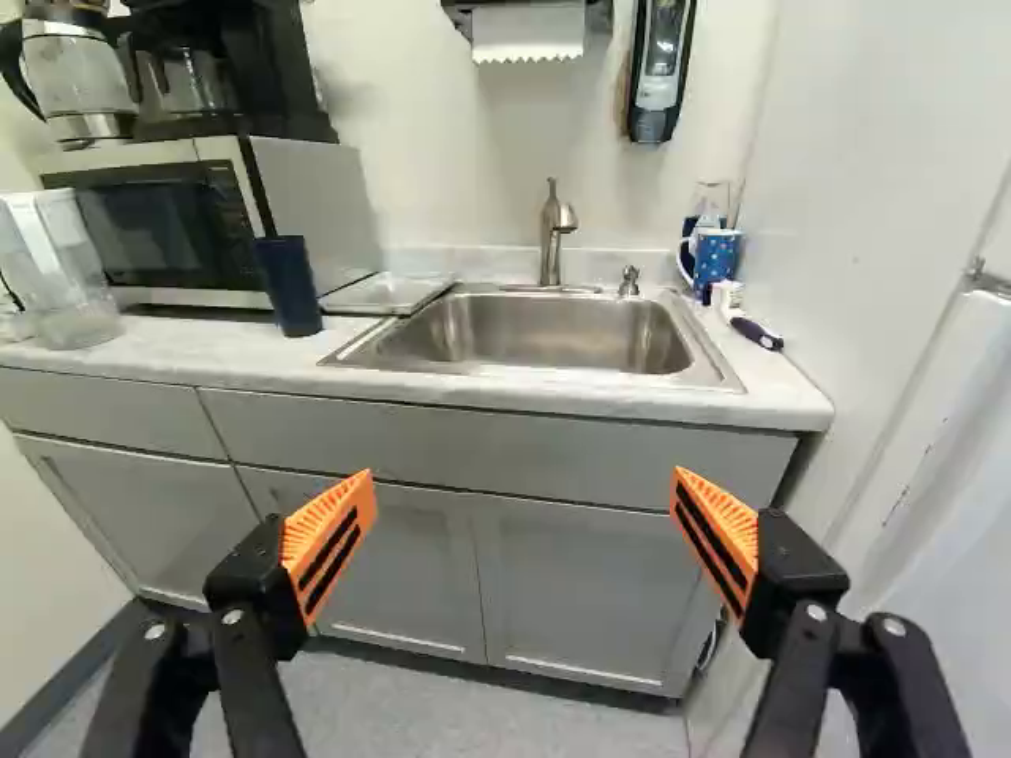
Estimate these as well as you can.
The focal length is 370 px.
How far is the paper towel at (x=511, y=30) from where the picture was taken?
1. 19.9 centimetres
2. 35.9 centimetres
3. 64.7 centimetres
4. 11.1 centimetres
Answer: 3
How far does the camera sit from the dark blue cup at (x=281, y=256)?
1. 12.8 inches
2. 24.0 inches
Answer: 2
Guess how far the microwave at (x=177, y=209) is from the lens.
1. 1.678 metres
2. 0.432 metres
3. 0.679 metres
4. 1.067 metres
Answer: 3
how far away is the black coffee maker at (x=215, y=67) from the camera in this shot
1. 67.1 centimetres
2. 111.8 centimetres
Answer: 1
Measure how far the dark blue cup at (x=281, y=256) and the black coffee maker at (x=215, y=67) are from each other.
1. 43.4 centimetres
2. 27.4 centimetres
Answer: 1
